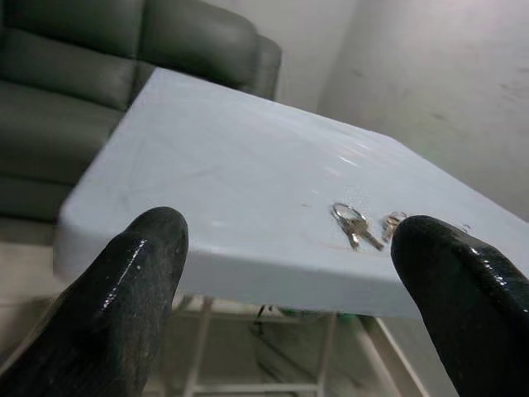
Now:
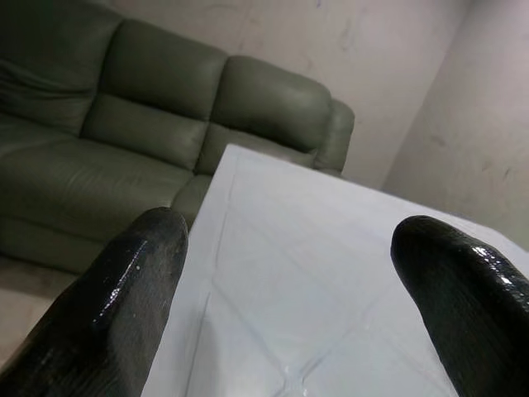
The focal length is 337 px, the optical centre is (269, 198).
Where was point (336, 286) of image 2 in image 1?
[257, 152]
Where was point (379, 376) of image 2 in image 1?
[283, 187]
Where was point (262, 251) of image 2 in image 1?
[198, 131]
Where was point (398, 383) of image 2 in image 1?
[295, 190]
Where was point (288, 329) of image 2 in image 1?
[220, 165]
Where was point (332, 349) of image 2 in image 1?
[251, 175]
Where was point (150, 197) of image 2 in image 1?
[87, 132]
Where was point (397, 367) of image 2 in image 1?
[296, 185]
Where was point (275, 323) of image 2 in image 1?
[210, 162]
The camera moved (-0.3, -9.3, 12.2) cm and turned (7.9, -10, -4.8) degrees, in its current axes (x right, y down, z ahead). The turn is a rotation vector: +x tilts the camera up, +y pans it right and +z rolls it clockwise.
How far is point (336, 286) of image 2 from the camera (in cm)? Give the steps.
Same point in image 1: (257, 152)
Lens distortion: small
With the camera's turn undone = (257, 152) rotated by (-7.9, 10, 4.8) degrees = (318, 200)
Shift in y = 200 − 286 = -86 px
Pixels from centre = 200 − 198 = 2 px
Depth = (focal length × move down − pixels from centre × move ahead) / shift = (337 × (-9.3) − 2 × 12.2) / (-86) = (-3134.1 − 24.4) / (-86) = -3158.5 / (-86) = 36.7 cm
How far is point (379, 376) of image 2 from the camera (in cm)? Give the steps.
Same point in image 1: (283, 187)
Lens distortion: small
With the camera's turn undone = (283, 187) rotated by (-7.9, 10, 4.8) degrees = (342, 238)
Shift in y = 238 − 376 = -138 px
Pixels from centre = 238 − 198 = 40 px
Depth = (focal length × move down − pixels from centre × move ahead) / shift = (337 × (-9.3) − 40 × 12.2) / (-138) = (-3134.1 − 488) / (-138) = -3622.1 / (-138) = 26.2 cm
